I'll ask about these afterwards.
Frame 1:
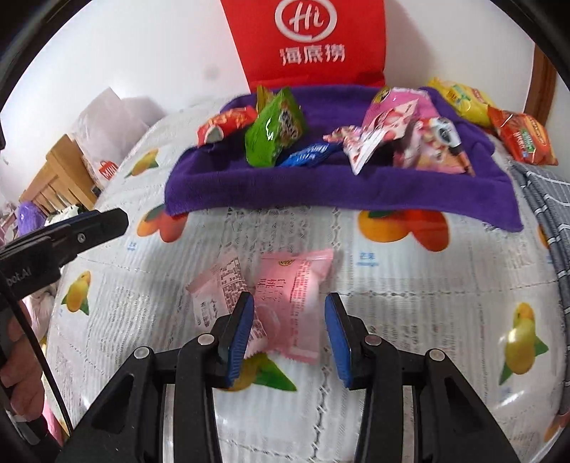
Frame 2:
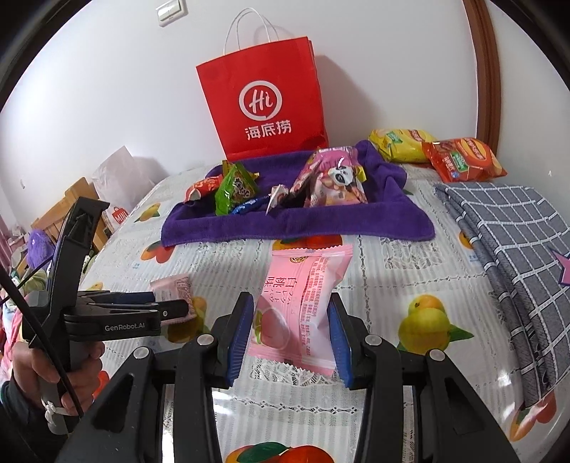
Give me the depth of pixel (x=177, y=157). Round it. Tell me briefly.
Looks like 57 centimeters.
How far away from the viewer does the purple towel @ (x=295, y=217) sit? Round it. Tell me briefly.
About 26 centimeters.
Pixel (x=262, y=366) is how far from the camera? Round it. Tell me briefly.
Maybe 16 centimeters.
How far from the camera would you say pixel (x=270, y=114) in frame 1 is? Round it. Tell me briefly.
About 19 centimeters from the camera.
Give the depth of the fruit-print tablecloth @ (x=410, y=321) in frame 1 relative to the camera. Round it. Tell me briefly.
13 centimeters from the camera.
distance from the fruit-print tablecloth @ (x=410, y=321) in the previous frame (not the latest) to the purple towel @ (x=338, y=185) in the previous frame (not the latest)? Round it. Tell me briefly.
About 11 centimeters, straight-line.
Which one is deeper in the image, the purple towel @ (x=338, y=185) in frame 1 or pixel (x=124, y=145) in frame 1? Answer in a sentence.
It would be pixel (x=124, y=145) in frame 1.
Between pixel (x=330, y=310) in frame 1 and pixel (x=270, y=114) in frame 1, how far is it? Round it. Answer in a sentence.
I'd say 18 centimeters.
